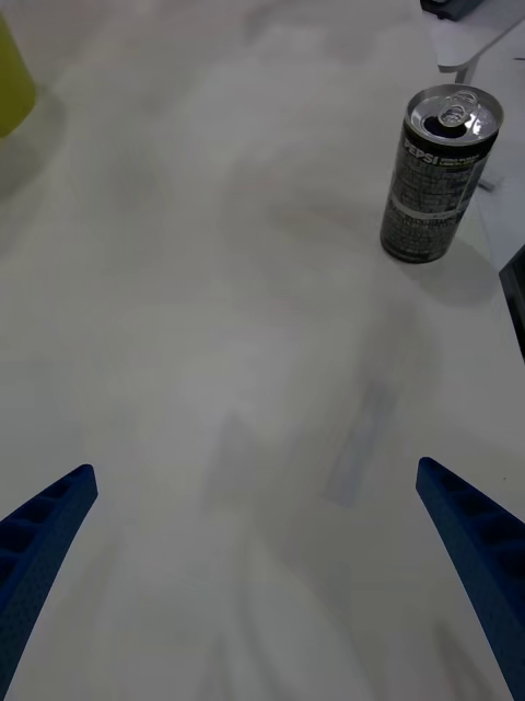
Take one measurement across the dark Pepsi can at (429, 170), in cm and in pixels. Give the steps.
Actual size ≈ 5.2 cm
Edges: (396, 157), (475, 189)
Apparent size = √((475 − 396)² + (189 − 157)²) = 85 px
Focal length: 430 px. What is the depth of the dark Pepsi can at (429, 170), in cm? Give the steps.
Depth = focal length × actual size ÷ apparent size = 430 × 5.2 ÷ 85 = 26.3 cm
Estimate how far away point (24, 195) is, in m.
0.40
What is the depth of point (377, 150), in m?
0.38
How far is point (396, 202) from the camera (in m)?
0.28
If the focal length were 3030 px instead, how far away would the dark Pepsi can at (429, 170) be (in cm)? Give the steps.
Depth = focal length × actual size ÷ apparent size = 3030 × 5.2 ÷ 85 = 185.4 cm
